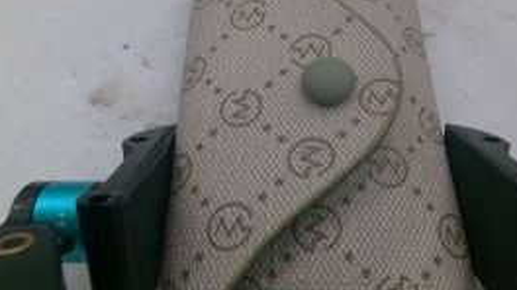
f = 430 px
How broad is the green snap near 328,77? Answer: The green snap near 328,77: about 1.0 cm.
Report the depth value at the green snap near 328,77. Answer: Approximately 8.3 cm.
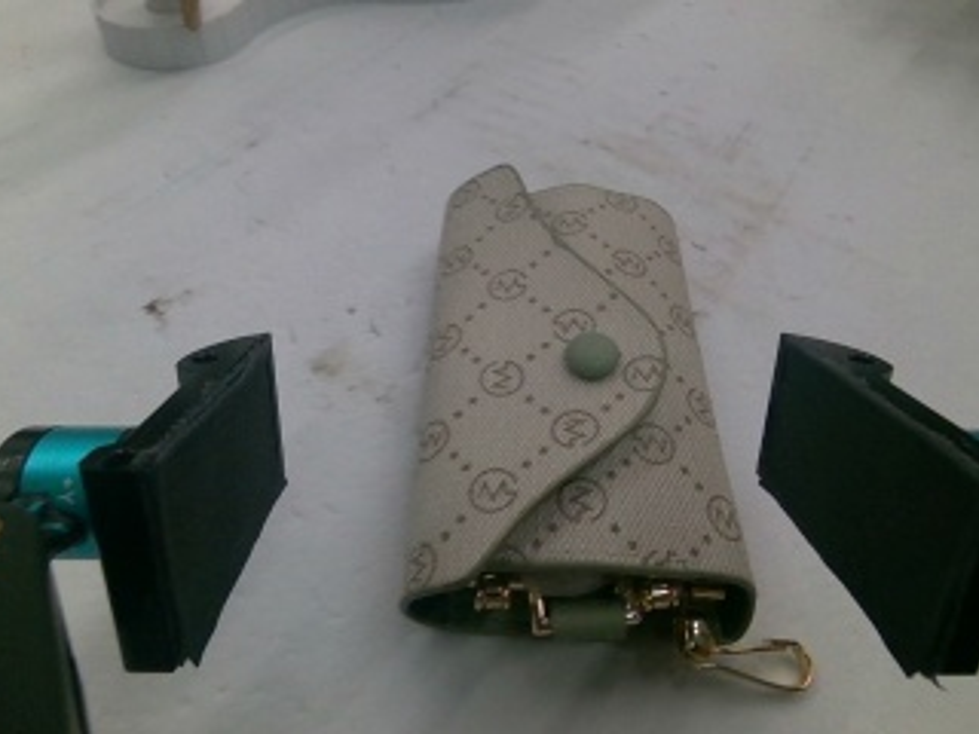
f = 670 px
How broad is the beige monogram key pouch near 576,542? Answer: The beige monogram key pouch near 576,542: about 5.7 cm.
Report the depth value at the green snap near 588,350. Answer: Approximately 12.8 cm.
